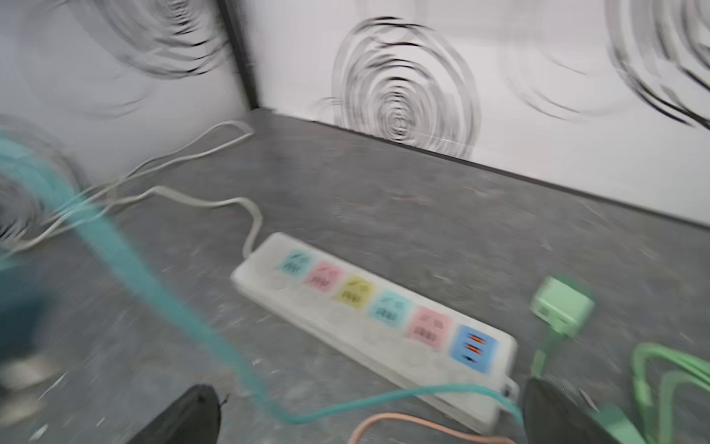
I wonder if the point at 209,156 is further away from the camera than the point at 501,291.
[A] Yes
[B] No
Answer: [A] Yes
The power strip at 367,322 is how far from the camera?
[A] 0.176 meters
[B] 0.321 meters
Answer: [B] 0.321 meters
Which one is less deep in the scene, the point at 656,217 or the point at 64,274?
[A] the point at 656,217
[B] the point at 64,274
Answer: [A] the point at 656,217
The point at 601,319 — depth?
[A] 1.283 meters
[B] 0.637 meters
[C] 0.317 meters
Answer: [C] 0.317 meters
